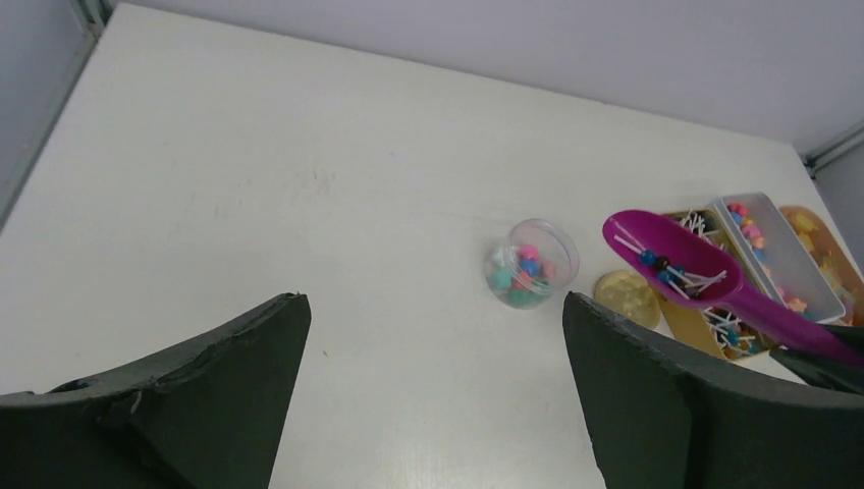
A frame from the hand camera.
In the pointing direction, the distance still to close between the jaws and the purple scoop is 19 cm.
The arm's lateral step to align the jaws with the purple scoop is 19 cm right.
